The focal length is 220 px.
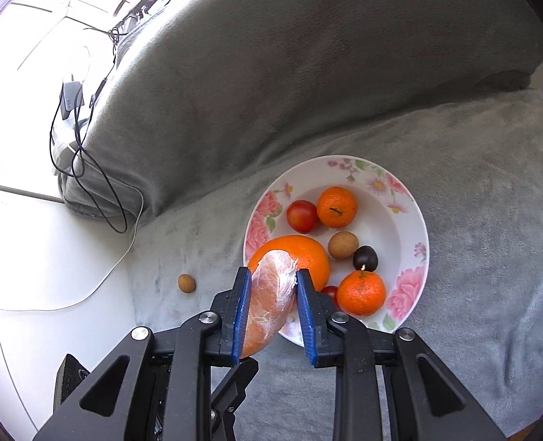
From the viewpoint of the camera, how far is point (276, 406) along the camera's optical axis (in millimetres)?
214

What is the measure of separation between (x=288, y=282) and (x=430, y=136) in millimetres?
193

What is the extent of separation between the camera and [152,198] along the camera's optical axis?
0.40m

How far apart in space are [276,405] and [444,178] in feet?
1.05

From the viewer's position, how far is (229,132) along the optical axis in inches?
9.50

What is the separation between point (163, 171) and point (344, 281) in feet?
0.90

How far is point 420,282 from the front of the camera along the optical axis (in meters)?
0.14

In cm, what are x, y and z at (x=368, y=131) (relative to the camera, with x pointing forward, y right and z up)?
(20.4, 10.0, 9.2)

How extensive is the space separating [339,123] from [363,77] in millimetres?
69

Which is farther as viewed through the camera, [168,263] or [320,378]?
[168,263]

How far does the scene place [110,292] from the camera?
0.41 m

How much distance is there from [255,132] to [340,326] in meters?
0.22

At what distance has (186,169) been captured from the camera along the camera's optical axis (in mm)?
304

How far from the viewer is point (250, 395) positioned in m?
0.24

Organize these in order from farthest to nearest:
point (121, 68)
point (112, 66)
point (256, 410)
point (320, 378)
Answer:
1. point (112, 66)
2. point (256, 410)
3. point (320, 378)
4. point (121, 68)

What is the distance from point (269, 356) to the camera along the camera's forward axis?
0.23 m

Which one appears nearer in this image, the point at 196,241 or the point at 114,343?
the point at 196,241

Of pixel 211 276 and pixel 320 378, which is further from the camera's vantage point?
pixel 211 276

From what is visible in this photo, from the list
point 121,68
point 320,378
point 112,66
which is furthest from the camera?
point 112,66

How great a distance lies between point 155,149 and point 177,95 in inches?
3.77

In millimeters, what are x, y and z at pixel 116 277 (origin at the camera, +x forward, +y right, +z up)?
(431, -369, -137)

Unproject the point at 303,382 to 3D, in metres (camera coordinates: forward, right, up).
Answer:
(0.204, 0.036, -0.183)

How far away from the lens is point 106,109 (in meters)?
0.16
